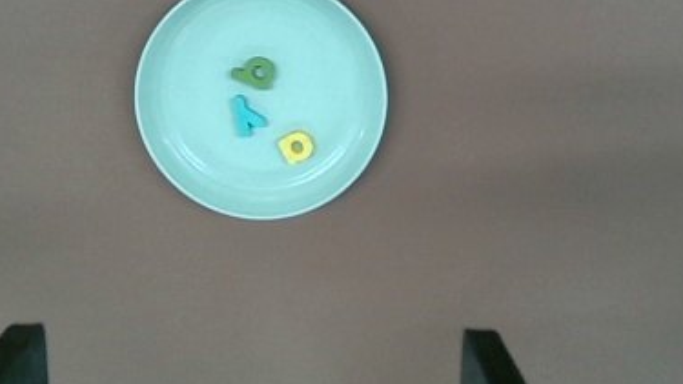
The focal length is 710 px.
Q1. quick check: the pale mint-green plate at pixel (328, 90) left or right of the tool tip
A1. Should be right.

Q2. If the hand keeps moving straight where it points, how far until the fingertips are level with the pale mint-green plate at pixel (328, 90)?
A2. It's 413mm.

